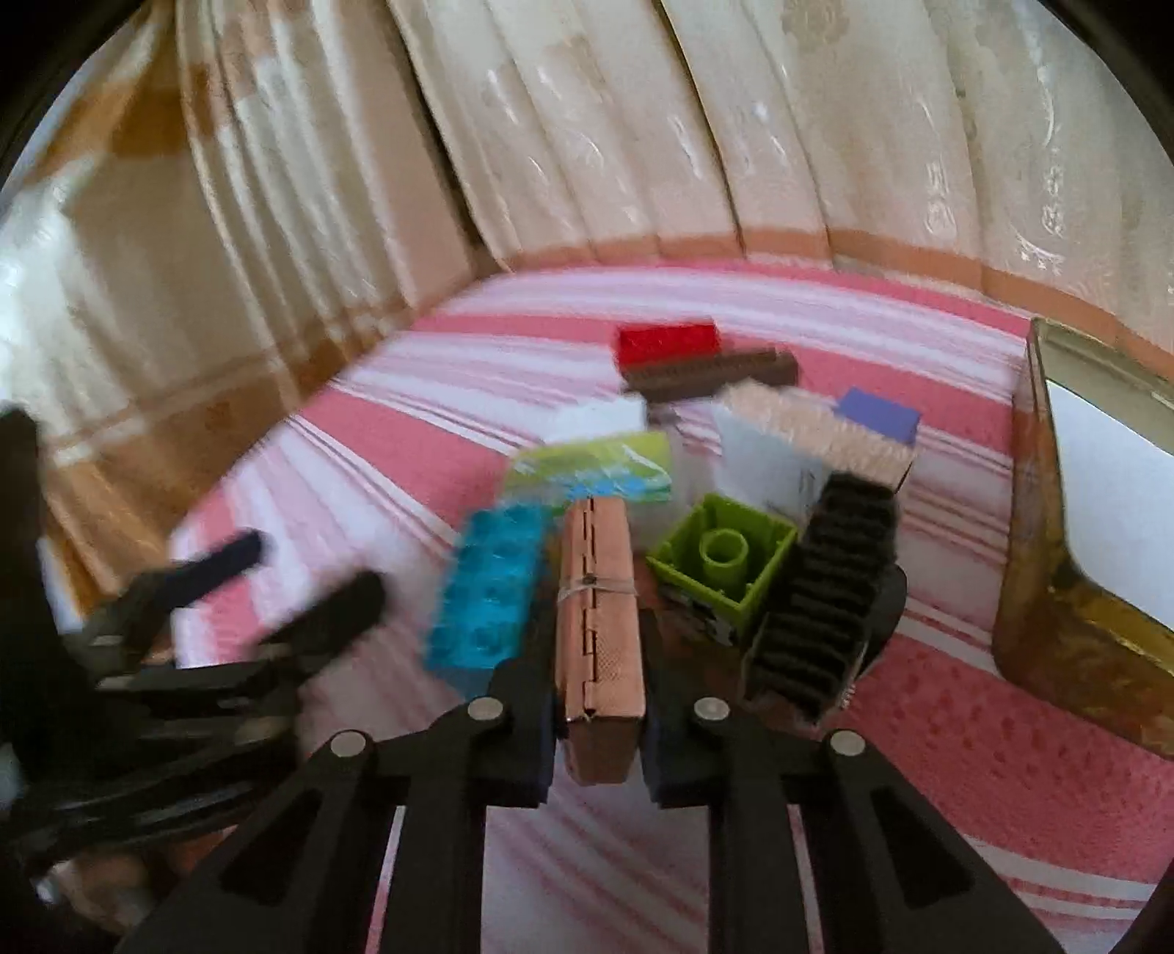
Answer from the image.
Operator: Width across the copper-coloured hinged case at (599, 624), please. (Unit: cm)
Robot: 1.8 cm
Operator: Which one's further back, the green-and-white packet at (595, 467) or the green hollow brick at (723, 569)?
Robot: the green-and-white packet
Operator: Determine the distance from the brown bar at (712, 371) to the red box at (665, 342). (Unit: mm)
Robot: 39 mm
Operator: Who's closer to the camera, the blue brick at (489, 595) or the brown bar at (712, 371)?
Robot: the blue brick
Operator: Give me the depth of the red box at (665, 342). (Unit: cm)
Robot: 25.2 cm
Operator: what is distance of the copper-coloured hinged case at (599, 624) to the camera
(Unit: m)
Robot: 0.095 m
